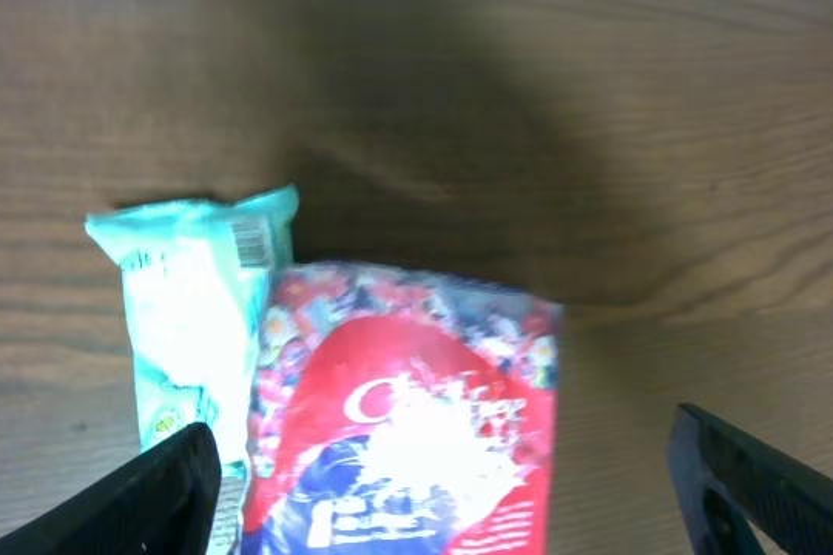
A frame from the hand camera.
Q1. What's the spacing between the jaw tips and the mint-green packet? Give it in centimeters. Use a full sentence.
A1. Right now, the mint-green packet is 15.2cm from the gripper tips.

